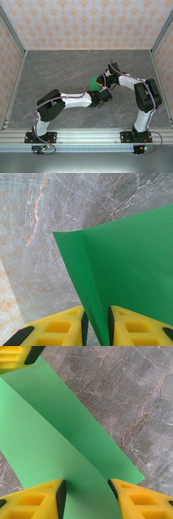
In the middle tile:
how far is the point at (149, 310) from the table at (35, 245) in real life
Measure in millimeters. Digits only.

230

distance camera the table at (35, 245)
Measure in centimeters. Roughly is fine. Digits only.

27

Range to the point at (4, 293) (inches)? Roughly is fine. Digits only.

26

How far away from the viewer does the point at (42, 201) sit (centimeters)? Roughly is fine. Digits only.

20

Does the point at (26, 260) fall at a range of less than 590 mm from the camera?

yes

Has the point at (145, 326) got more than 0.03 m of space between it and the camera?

yes

